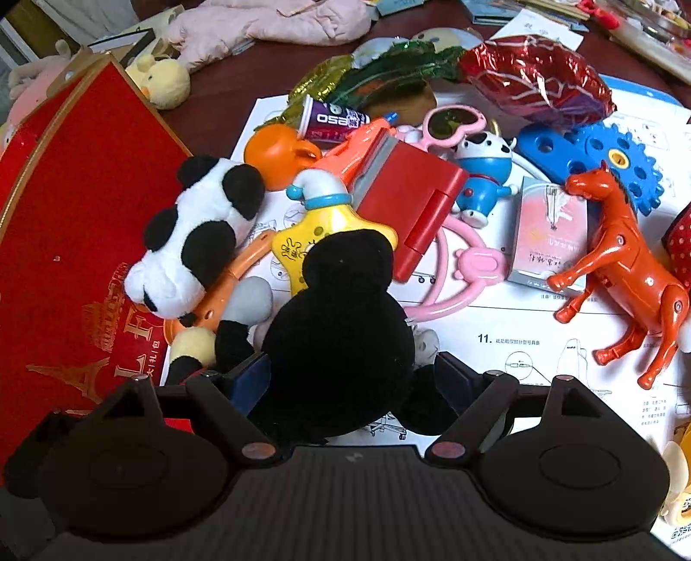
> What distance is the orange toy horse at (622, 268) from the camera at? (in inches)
The depth is 6.6 in.
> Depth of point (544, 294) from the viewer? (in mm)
Its depth is about 221 mm.
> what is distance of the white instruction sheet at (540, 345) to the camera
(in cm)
Roughly 20.8 cm.
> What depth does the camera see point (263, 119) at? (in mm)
The camera is 390 mm from point (263, 119).
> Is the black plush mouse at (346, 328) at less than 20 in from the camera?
yes
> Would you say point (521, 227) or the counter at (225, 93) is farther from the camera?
The counter at (225, 93) lies farther out.
